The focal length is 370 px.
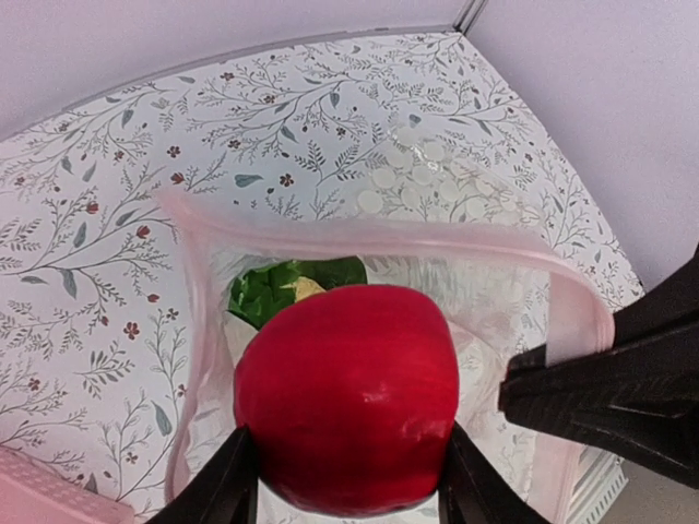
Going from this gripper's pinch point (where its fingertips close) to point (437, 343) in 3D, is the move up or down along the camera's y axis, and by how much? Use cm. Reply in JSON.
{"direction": "up", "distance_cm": 3.0}

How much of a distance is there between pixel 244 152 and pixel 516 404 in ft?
1.356

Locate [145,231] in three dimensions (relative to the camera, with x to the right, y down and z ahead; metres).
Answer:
(-0.212, -0.027, 0.357)

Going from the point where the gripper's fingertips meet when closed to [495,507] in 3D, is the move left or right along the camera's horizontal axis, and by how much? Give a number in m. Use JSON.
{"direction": "right", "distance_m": 0.028}

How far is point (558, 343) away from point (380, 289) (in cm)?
4.7

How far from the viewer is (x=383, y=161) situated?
464 mm

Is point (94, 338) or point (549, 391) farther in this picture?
point (94, 338)

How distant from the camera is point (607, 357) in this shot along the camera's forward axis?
62 mm

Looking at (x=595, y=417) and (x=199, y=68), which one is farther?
(x=199, y=68)

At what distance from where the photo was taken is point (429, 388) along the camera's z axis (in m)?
0.082

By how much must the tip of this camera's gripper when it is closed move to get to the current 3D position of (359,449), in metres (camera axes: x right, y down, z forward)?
(0.003, -0.008, -0.017)

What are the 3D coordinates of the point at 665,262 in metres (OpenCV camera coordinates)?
(0.578, 0.009, 0.501)

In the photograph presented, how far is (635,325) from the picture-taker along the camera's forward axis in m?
0.062

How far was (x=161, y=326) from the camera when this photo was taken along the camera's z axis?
327mm

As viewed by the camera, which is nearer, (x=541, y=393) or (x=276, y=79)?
(x=541, y=393)

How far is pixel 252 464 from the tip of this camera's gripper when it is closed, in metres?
0.026

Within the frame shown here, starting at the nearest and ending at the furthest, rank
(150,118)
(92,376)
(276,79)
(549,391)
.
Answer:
(549,391) → (92,376) → (150,118) → (276,79)

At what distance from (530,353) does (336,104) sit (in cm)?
47.4

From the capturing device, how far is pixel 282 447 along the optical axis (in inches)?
3.23

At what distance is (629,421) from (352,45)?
0.621 meters

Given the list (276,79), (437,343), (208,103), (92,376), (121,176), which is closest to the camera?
(437,343)

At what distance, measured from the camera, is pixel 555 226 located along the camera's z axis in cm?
50.5

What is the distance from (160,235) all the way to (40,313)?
0.160 meters

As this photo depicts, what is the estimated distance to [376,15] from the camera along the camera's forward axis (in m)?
0.568

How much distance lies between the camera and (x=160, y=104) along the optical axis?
419 mm

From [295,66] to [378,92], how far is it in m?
0.129

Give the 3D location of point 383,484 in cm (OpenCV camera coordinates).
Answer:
(0.9, 5.4, 7.7)
